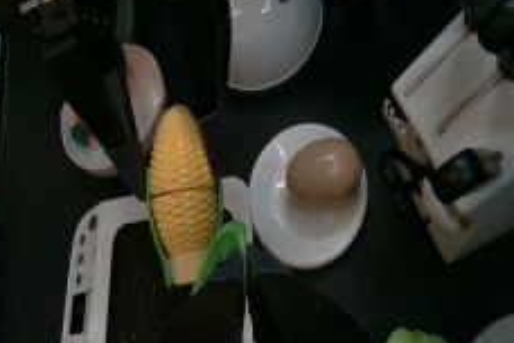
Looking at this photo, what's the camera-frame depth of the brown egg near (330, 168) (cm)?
Approx. 26 cm
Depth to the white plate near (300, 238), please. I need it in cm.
Approx. 28 cm
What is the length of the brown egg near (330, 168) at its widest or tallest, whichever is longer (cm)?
Approx. 5 cm
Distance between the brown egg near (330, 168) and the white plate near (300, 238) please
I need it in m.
Approx. 0.05 m
